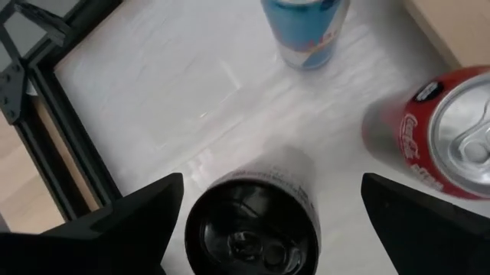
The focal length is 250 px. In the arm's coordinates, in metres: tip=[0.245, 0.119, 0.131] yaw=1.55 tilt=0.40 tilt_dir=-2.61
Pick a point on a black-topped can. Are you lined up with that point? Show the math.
Black-topped can: at (253, 226)
Going straight down, the gripper lands at: (270, 183)
Error right in the picture ≈ -0.006 m
Error up in the picture ≈ -0.014 m
Picture right, in the arm's axes = (cos(yaw), sin(yaw)) = (cos(1.55), sin(1.55)) = (0.021, 1.000)
Picture up, in the arm's axes = (-sin(yaw), cos(yaw)) = (-1.000, 0.021)
Move = error right × picture right + error up × picture up = -0.006 × (0.021, 1.000) + (-0.014) × (-1.000, 0.021) = (0.014, -0.006) m
Target = tip + move = (0.245, 0.119) + (0.014, -0.006) = (0.259, 0.113) m
Length of the move = √(0.014² + (-0.006)²) = 0.015 m
Lined up (within 0.02 m)? 0.015 < 0.02, so yes
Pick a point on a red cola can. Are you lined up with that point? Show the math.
Red cola can: at (426, 125)
Going straight down, the gripper lands at: (270, 183)
Error right in the picture ≈ 0.068 m
Error up in the picture ≈ 0.025 m
Picture right, in the arm's axes = (cos(yaw), sin(yaw)) = (cos(1.55), sin(1.55)) = (0.021, 1.000)
Picture up, in the arm's axes = (-sin(yaw), cos(yaw)) = (-1.000, 0.021)
Move = error right × picture right + error up × picture up = 0.068 × (0.021, 1.000) + 0.025 × (-1.000, 0.021) = (-0.024, 0.069) m
Target = tip + move = (0.245, 0.119) + (-0.024, 0.069) = (0.221, 0.188) m
Length of the move = √((-0.024)² + 0.069²) = 0.073 m
Lined up (within 0.02 m)? 0.073 ≥ 0.02, so no
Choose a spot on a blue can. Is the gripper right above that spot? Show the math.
Blue can: at (305, 20)
Going straight down, the gripper lands at: (270, 183)
Error right in the picture ≈ 0.015 m
Error up in the picture ≈ 0.080 m
Picture right, in the arm's axes = (cos(yaw), sin(yaw)) = (cos(1.55), sin(1.55)) = (0.021, 1.000)
Picture up, in the arm's axes = (-sin(yaw), cos(yaw)) = (-1.000, 0.021)
Move = error right × picture right + error up × picture up = 0.015 × (0.021, 1.000) + 0.080 × (-1.000, 0.021) = (-0.080, 0.017) m
Target = tip + move = (0.245, 0.119) + (-0.080, 0.017) = (0.165, 0.136) m
Length of the move = √((-0.080)² + 0.017²) = 0.082 m
Lined up (within 0.02 m)? 0.082 ≥ 0.02, so no
